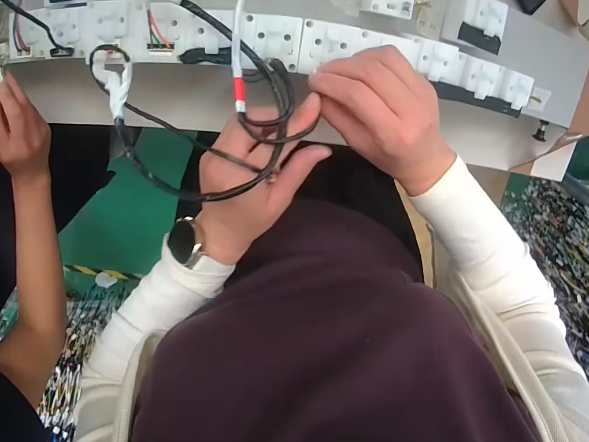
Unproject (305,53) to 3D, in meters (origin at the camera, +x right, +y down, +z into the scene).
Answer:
(0.008, -0.132, 0.258)

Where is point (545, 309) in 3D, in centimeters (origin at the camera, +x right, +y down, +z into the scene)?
(25.4, 9.4, 28.9)

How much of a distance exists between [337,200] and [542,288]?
28.8 cm

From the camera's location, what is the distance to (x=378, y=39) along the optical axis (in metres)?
0.25

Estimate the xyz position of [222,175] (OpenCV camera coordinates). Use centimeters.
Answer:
(-5.2, -3.2, 24.7)

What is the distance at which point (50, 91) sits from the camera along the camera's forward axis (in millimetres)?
384

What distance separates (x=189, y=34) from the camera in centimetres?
24.0

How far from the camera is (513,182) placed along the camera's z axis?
1.50m

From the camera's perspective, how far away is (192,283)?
292mm

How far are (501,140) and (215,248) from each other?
0.40 metres

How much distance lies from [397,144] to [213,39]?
0.519 feet

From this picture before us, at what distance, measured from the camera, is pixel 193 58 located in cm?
25.5

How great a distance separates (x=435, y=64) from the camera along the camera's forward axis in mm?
259

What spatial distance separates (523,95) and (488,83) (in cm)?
4.3

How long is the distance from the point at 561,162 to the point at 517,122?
0.512ft

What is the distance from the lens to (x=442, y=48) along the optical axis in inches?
10.03

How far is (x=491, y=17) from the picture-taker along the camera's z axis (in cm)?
23.2
